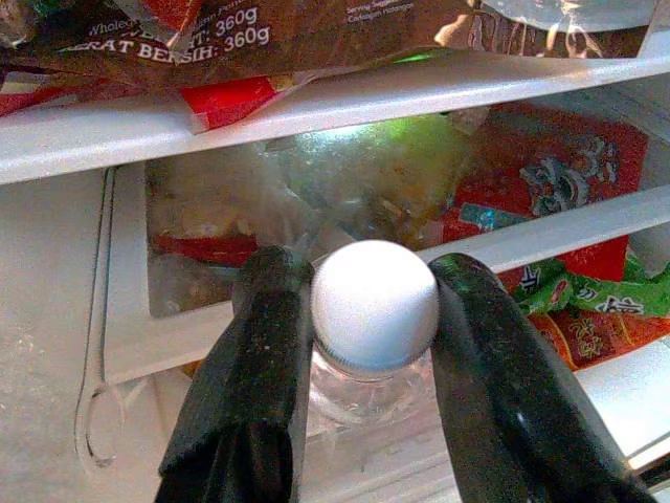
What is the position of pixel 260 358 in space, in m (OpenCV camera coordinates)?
(-0.012, 0.016, 0.062)

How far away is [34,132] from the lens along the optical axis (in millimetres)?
153

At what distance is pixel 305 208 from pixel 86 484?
0.315m

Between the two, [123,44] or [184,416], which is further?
[123,44]

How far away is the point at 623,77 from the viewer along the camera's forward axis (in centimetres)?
21.9

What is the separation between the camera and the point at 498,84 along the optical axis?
19.5 centimetres

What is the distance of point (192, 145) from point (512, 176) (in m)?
0.381

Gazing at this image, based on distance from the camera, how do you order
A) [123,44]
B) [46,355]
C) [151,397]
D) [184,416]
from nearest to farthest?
[184,416]
[123,44]
[46,355]
[151,397]

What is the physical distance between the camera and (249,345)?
0.064 metres

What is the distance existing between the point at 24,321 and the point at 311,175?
1.068 ft

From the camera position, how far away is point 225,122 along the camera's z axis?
16.1 centimetres

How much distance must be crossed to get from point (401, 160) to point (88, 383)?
1.187 feet

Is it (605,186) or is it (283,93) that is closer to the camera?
(283,93)

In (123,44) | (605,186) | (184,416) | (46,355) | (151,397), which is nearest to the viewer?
(184,416)

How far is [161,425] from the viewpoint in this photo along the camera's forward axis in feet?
1.028

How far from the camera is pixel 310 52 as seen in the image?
15.4 centimetres

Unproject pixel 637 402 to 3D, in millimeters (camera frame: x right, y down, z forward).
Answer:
(407, 215, 573)

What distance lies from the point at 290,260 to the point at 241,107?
9.1 centimetres

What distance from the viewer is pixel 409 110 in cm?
18.9

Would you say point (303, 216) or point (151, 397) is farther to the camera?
point (303, 216)

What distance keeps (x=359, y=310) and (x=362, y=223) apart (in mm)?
360

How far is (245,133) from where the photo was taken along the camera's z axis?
0.172m

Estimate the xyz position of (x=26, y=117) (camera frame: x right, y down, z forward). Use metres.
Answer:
(-0.119, -0.049, 0.159)
